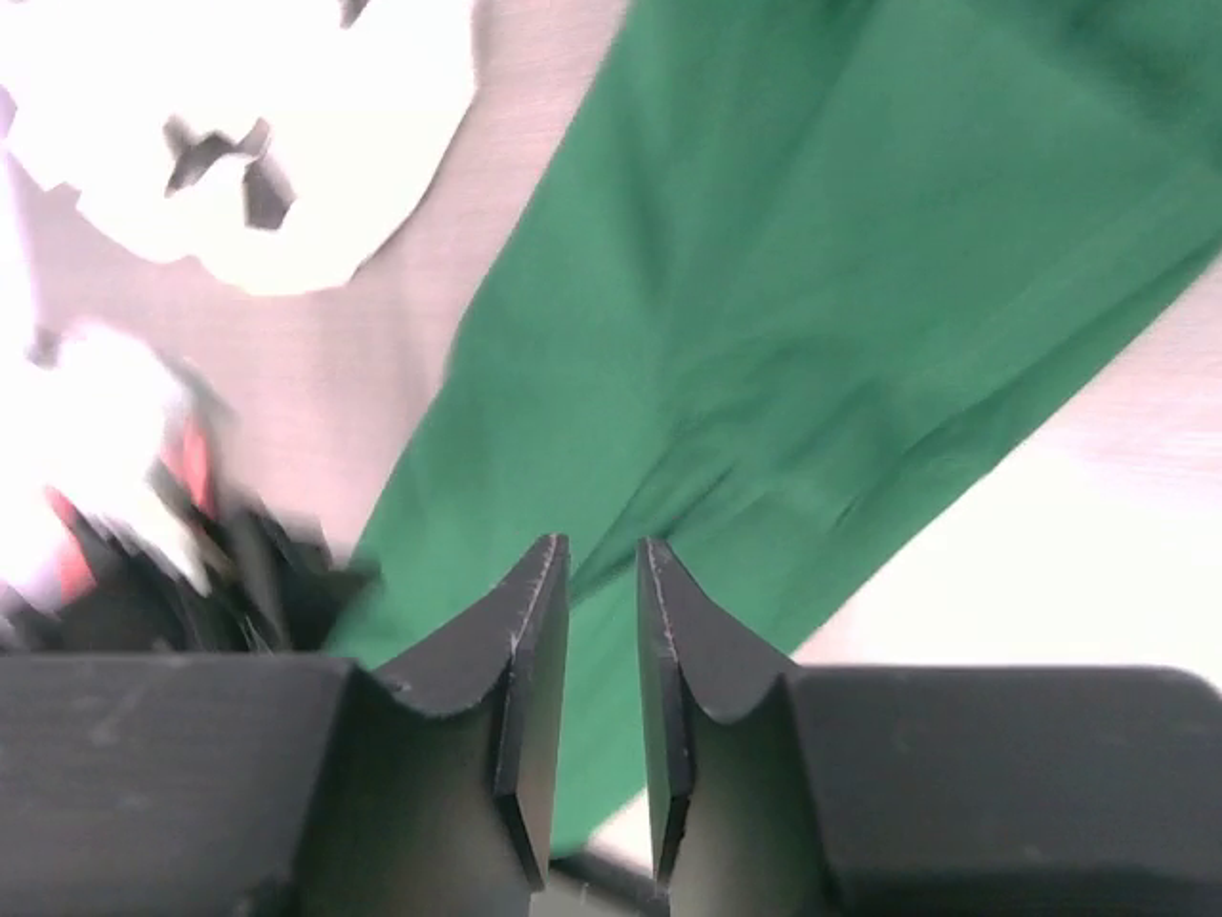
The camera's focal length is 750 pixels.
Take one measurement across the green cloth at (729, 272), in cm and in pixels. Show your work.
Real span ≈ 23.8 cm
Edges: (580, 110), (944, 505)
Span in pixels = √((944 - 580)² + (505 - 110)²) = 537 px
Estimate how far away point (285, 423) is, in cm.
52.0
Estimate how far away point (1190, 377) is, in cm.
25.6
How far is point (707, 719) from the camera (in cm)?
5.3
